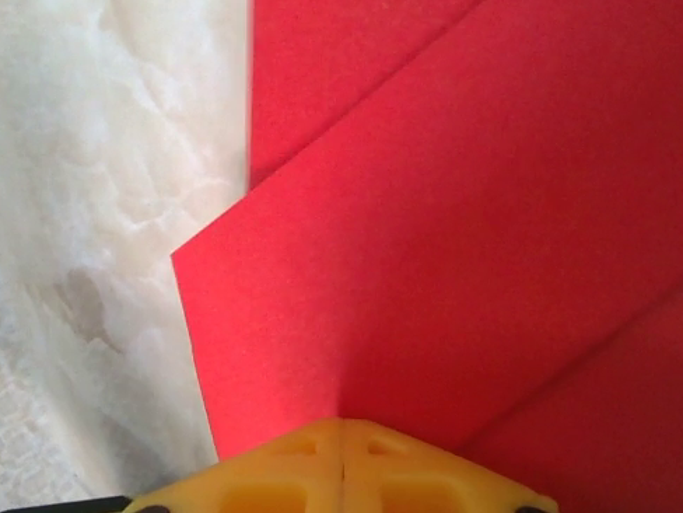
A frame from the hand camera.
Q: closest to cam between point (594,13) and point (172,58)?
A: Point (594,13), I think.
Q: Checking: how far is the paper at (483,177) from my camera right now?
A: Maybe 6.1 cm.
Q: Work out how far point (491,196) is from the camera's viewpoint.
A: That's 6.1 cm.
Q: If you stretched a string from the paper at (483,177) straight to point (172,58), how long would it be?
A: That's roughly 6.6 cm.
Q: Say how far point (538,296) is from point (452,501).
A: Straight line: 2.9 cm.
Q: depth from camera for point (452,501)
A: Somewhere near 7.1 cm.
Q: Report the depth value at point (507,196).
A: I'd estimate 6.0 cm.
